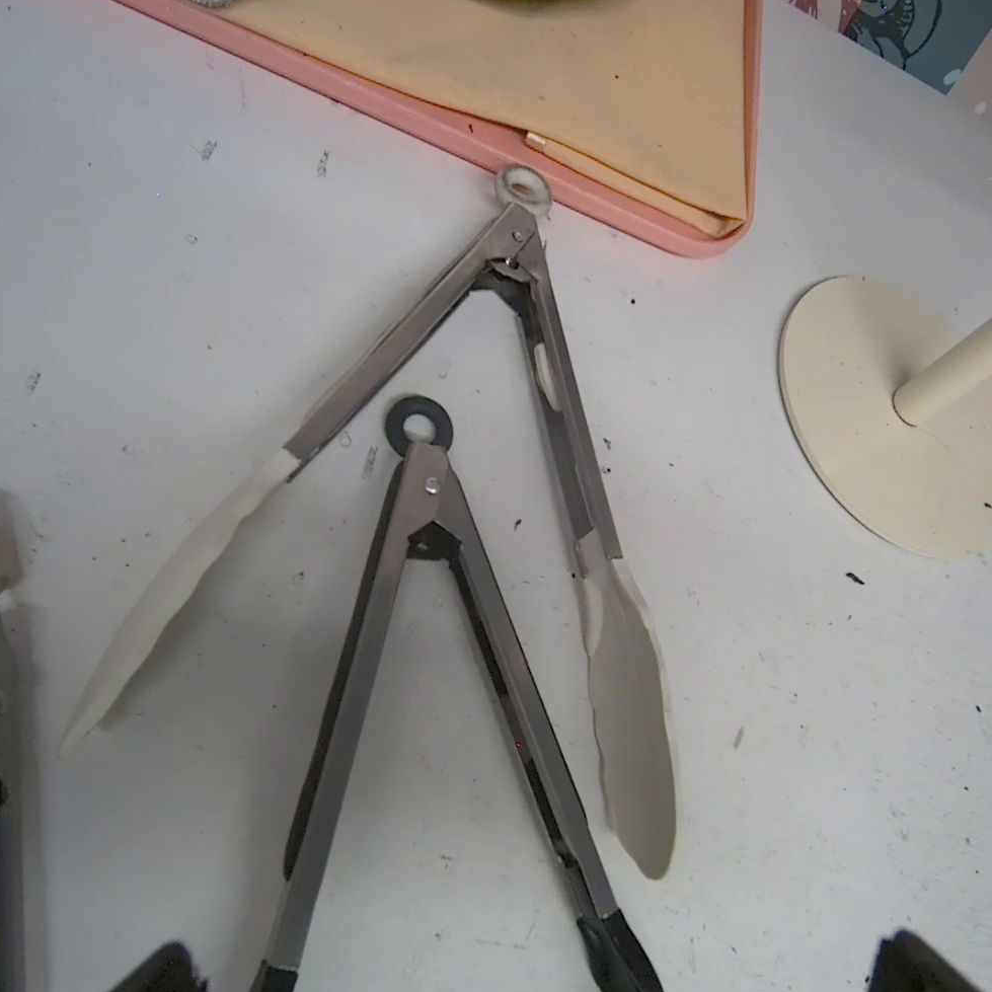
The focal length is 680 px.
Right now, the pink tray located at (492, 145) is 28.8 centimeters from the gripper tips.
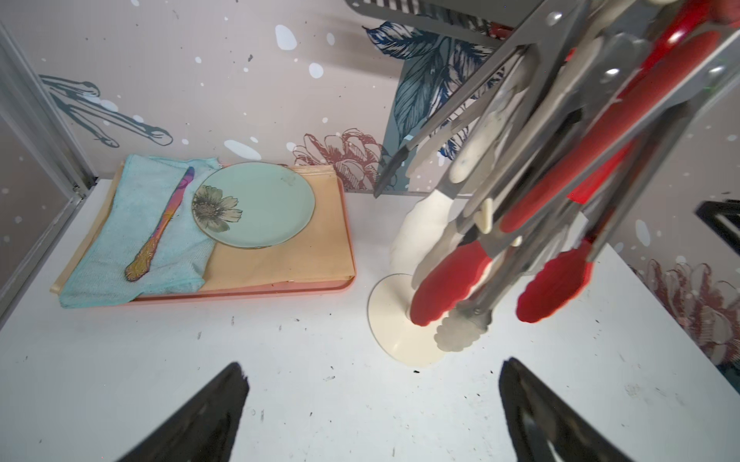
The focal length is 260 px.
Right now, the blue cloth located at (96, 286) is 40.9 centimeters from the gripper tips.
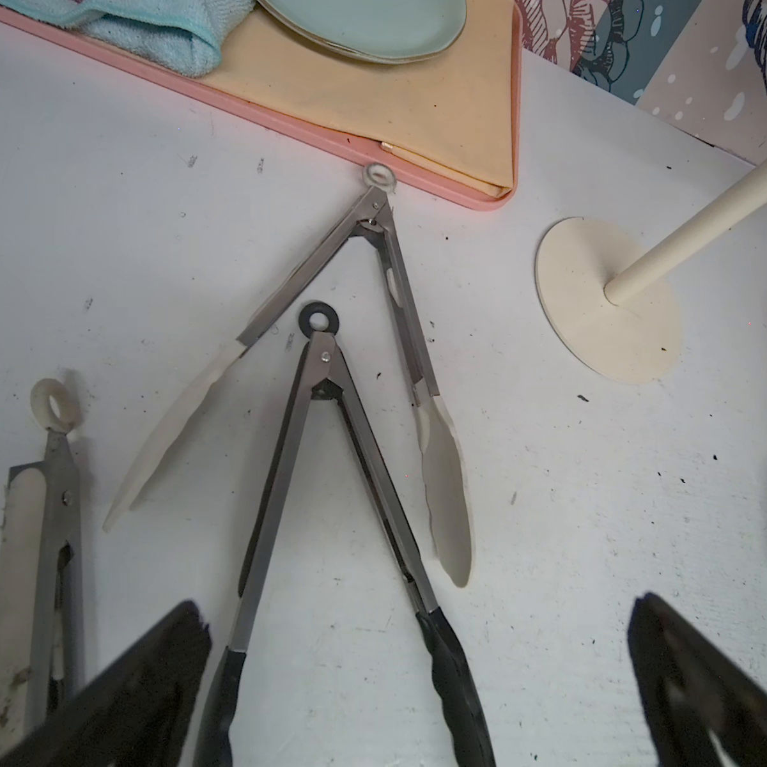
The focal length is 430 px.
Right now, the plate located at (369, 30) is 38.8 centimeters from the gripper tips.
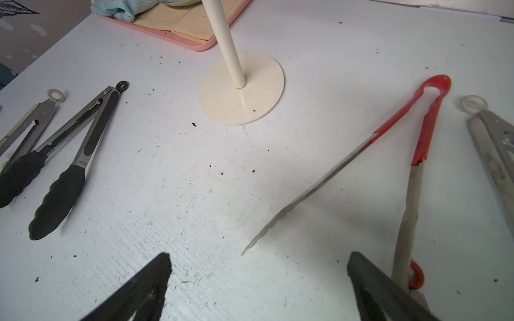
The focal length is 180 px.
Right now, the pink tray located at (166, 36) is 43.6 centimeters from the gripper tips.
